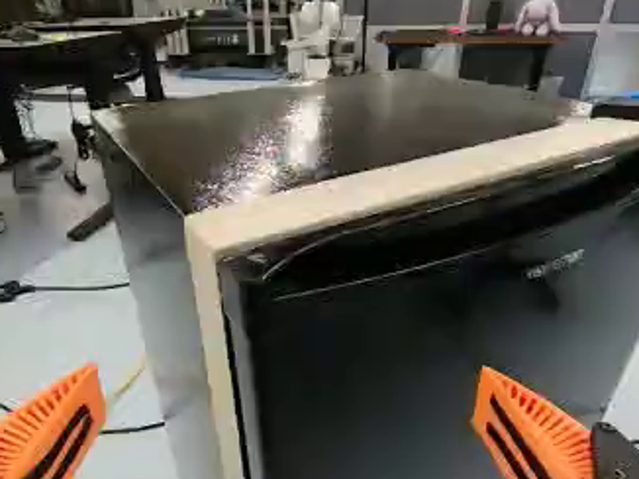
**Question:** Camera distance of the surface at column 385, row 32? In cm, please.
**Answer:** 318.2

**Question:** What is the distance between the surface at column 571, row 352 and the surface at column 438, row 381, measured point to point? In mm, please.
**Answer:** 177

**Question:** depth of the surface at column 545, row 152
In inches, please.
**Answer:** 14.7

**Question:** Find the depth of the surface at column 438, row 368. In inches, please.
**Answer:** 12.7

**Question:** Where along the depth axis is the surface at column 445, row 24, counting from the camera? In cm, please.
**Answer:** 326.9

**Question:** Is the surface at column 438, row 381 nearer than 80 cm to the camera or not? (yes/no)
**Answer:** yes

